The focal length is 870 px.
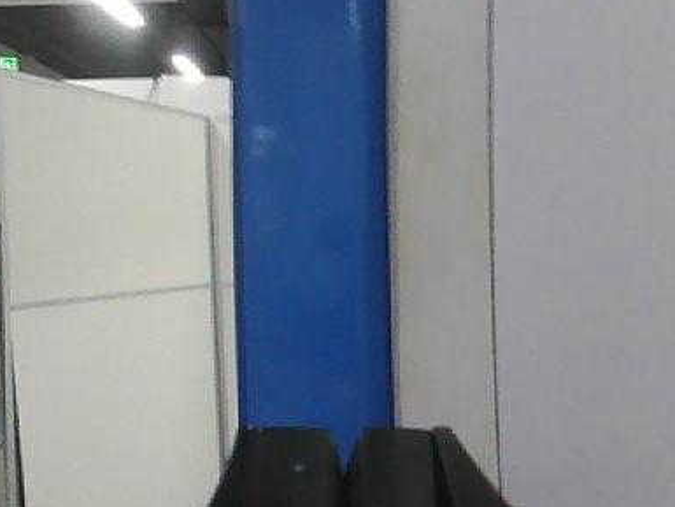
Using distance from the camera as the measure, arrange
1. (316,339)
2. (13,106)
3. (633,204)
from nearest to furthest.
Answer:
(633,204), (316,339), (13,106)

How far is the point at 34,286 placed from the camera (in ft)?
7.926

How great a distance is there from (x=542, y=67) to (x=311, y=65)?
71 millimetres

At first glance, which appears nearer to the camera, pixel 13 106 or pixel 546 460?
pixel 546 460

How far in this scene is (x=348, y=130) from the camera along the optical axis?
27.1cm

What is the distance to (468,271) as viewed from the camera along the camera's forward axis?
0.266 meters

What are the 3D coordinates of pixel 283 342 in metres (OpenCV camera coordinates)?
(-0.018, 0.029, 0.283)

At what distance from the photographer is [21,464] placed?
232.5 cm

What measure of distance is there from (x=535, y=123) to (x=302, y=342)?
10.0 cm

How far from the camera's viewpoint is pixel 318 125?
27.5 centimetres

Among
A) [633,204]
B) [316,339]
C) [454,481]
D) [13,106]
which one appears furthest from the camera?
[13,106]

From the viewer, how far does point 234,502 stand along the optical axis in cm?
9.6

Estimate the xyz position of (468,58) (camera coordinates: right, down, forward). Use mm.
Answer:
(40, -59, 264)

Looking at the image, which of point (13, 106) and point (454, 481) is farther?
point (13, 106)

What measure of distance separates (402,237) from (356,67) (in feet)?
0.180

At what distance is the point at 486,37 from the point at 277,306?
0.349ft

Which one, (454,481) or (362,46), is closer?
(454,481)

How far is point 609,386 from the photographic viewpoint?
25.4 centimetres

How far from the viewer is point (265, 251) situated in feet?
0.932

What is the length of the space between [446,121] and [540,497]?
0.118 metres

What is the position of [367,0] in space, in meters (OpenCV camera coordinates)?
(0.009, -0.078, 0.269)

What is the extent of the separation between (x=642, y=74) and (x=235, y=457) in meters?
0.187

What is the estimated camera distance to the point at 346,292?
27.4 centimetres
